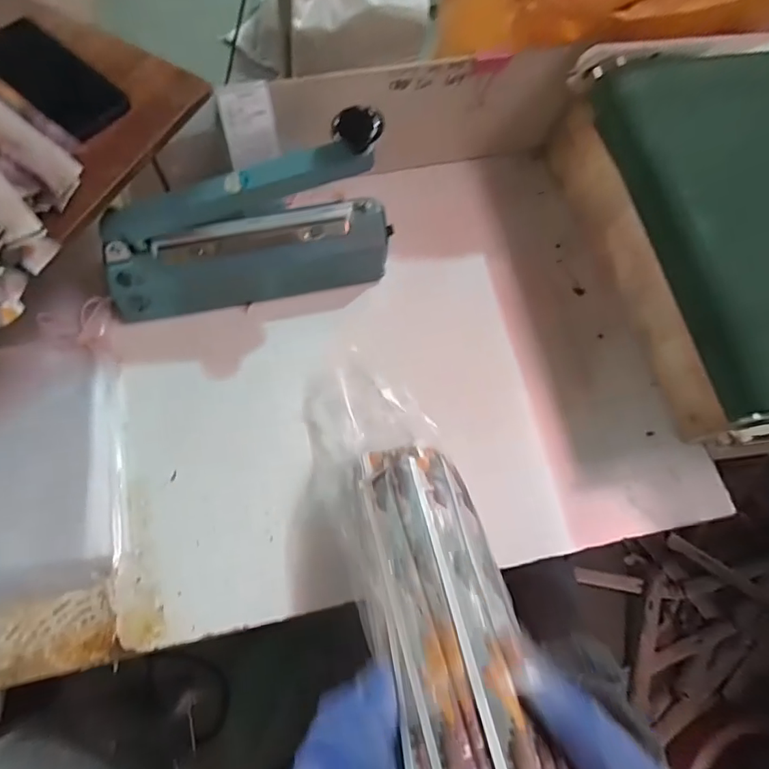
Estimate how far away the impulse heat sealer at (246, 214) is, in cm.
50.7
